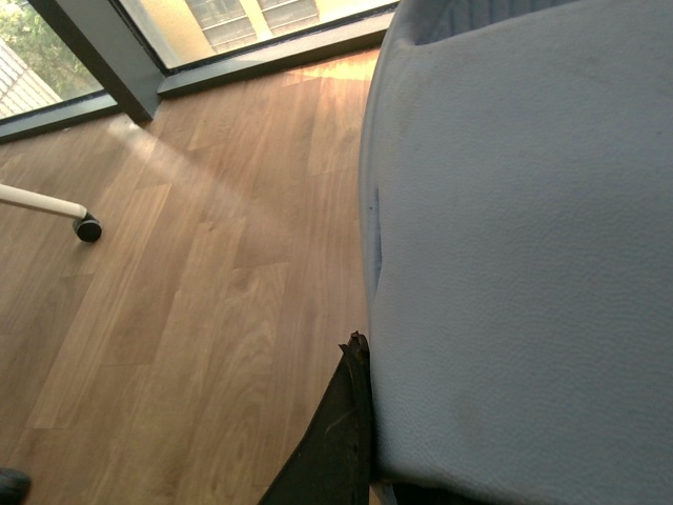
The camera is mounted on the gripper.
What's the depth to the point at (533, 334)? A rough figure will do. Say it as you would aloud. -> sixty-four millimetres
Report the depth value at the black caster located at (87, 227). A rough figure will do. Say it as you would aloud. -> nine hundred ten millimetres
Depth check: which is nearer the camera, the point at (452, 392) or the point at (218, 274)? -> the point at (452, 392)
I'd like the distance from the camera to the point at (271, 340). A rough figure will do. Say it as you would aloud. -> six hundred twenty-nine millimetres
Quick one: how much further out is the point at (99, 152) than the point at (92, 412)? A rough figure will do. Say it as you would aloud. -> four hundred eighty-eight millimetres
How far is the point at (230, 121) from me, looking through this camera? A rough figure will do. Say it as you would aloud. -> one thousand thirty-three millimetres
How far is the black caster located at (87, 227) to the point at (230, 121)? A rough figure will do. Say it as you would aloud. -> four hundred eleven millimetres
